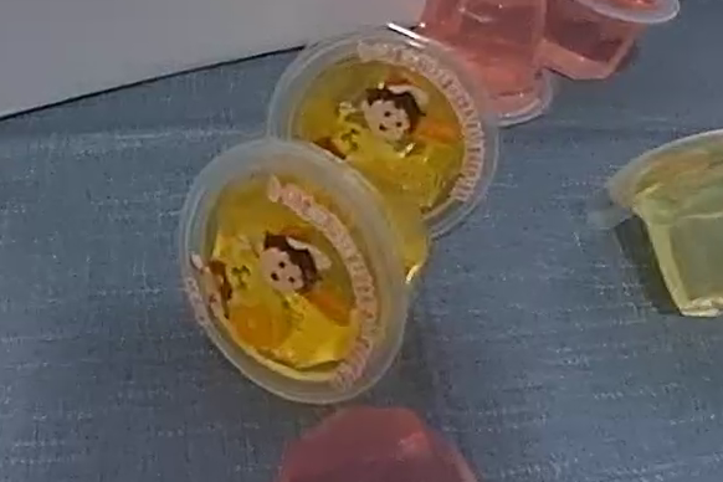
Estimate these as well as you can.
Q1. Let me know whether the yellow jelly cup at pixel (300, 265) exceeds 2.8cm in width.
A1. Yes

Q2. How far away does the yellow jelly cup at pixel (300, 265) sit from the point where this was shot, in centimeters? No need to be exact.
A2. 13cm

